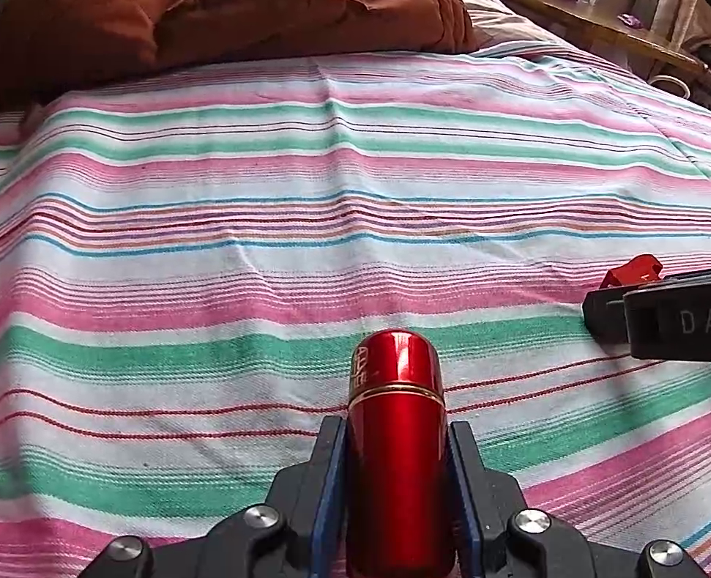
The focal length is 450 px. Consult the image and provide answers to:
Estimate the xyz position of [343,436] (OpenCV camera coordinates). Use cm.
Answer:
(-0.3, 3.6, 10.6)

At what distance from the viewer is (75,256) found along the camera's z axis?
157 millimetres

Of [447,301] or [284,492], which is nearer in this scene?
[284,492]

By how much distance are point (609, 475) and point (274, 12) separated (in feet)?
1.19

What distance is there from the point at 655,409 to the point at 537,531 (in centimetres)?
10.5

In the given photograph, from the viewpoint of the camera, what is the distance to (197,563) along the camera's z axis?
61 millimetres

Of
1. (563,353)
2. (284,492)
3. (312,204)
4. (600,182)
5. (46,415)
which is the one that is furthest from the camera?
(600,182)

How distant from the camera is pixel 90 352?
12.9 cm

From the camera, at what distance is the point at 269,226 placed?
0.18 metres

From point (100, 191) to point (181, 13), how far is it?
0.19 meters

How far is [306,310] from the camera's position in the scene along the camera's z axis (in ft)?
0.50

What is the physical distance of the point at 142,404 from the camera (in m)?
0.12

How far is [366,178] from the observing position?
0.707ft

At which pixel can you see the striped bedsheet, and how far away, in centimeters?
[324,185], 20.9 centimeters

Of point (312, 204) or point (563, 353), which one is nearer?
point (563, 353)

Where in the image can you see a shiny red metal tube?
(397, 486)

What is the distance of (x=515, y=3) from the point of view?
83.2cm

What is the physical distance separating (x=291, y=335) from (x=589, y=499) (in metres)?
0.11

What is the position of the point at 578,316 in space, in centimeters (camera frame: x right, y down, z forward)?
(9.0, 1.0, 16.6)
